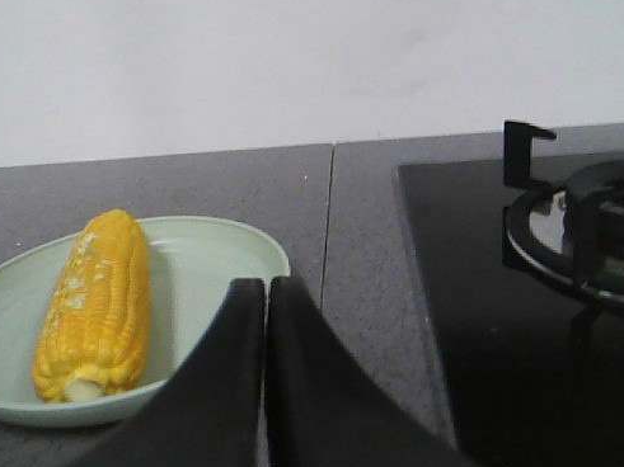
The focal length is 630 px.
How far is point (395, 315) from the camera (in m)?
0.324
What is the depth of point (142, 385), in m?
0.303
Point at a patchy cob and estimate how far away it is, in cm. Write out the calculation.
Location: (97, 302)
Opposite edges: (51, 303), (151, 312)
Size in the image = sqrt((151 - 51)^2 + (312 - 303)^2) = 100 px
True size ≈ 5.0 cm
Distance = focal length * true size / size in the image = 630 * 5.0 / 100 = 31.5 cm
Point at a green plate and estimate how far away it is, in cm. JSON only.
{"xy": [206, 264], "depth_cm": 38.1}
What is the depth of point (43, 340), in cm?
29.5
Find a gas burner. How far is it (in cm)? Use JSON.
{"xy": [611, 226], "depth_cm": 34.9}
